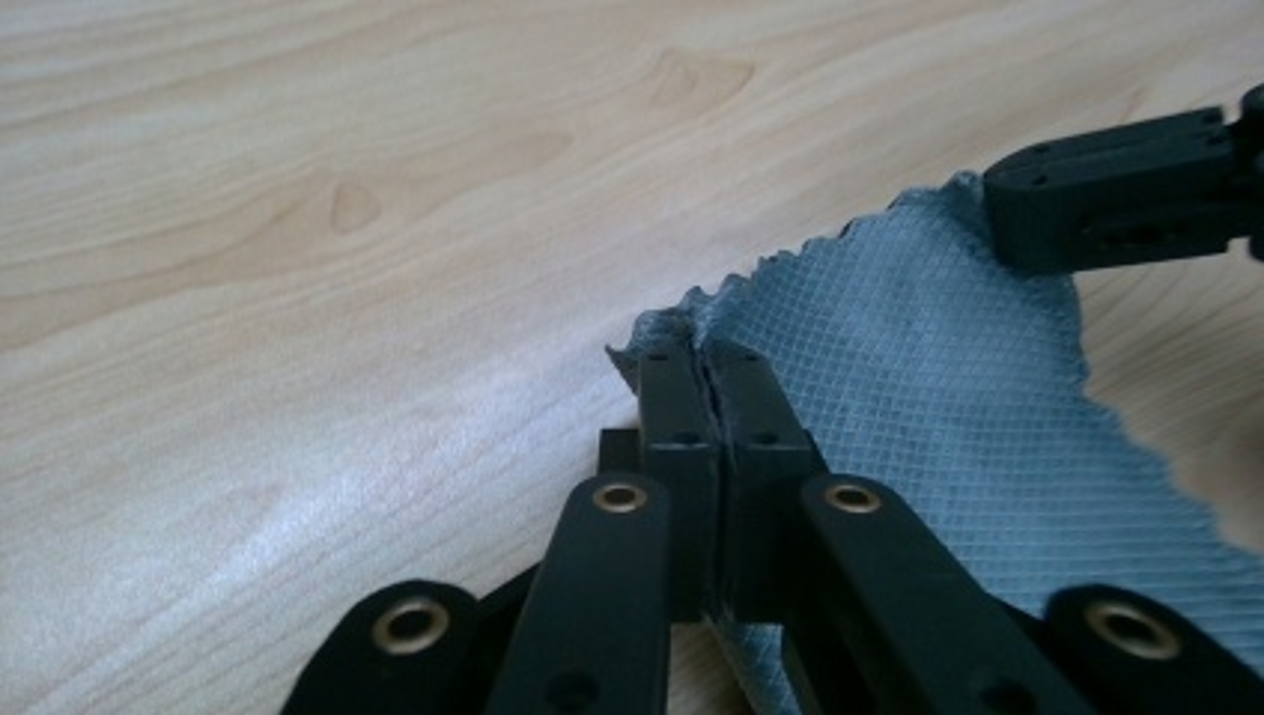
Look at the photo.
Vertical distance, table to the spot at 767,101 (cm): 0
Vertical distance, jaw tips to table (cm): 3
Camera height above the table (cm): 13
